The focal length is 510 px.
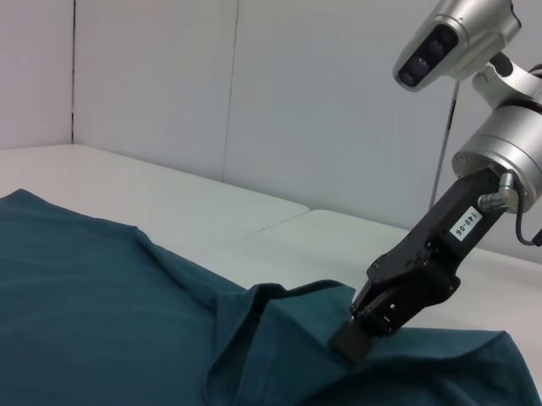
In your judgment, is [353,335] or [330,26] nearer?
[353,335]

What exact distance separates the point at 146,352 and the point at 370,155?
0.543 meters

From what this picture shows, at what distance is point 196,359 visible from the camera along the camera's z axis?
384 mm

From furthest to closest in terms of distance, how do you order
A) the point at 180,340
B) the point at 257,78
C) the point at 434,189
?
1. the point at 257,78
2. the point at 434,189
3. the point at 180,340

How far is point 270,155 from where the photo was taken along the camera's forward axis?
2.996 feet

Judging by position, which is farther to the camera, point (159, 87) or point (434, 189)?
point (159, 87)

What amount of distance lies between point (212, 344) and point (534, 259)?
530 millimetres

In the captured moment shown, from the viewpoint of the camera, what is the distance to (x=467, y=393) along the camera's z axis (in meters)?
0.380

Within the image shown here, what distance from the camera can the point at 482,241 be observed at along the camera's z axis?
0.763 metres

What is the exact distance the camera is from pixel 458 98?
74.8cm

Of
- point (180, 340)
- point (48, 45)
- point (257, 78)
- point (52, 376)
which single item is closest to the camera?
point (52, 376)

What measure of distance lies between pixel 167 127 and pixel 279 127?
24.5 cm

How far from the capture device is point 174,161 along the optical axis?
1018mm

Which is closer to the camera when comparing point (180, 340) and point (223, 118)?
point (180, 340)

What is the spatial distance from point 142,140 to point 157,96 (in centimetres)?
10.0

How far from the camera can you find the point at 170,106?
0.996m

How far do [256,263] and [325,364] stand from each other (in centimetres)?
24.1

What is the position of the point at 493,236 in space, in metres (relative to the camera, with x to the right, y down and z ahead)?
(0.331, 0.044, 0.757)

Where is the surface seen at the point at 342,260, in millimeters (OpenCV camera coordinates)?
(95, 67, 634)

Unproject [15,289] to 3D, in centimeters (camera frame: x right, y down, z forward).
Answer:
(-22.0, 7.4, 45.9)

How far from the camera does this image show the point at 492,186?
1.313 feet

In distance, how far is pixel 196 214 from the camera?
0.747 m
